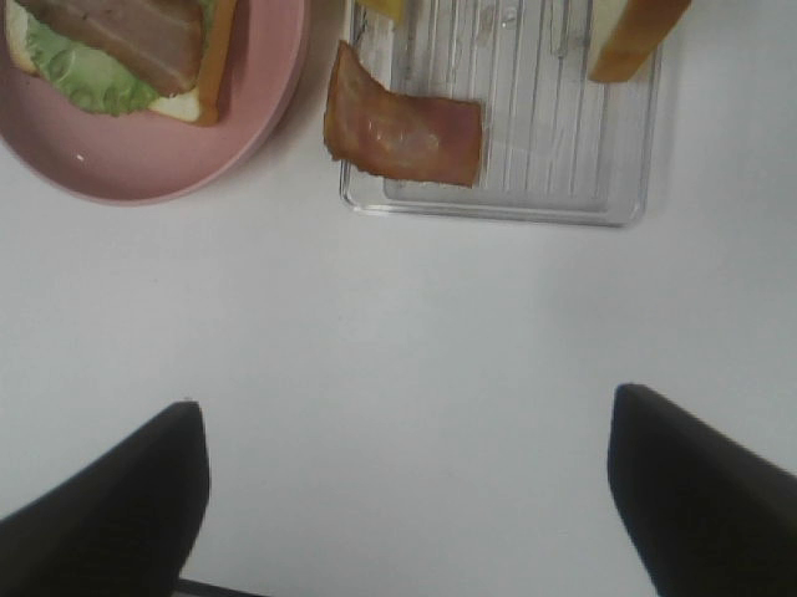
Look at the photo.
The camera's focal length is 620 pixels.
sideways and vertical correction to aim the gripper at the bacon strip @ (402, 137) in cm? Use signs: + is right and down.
[0.6, -2.9]
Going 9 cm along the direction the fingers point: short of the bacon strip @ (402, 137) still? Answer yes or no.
yes
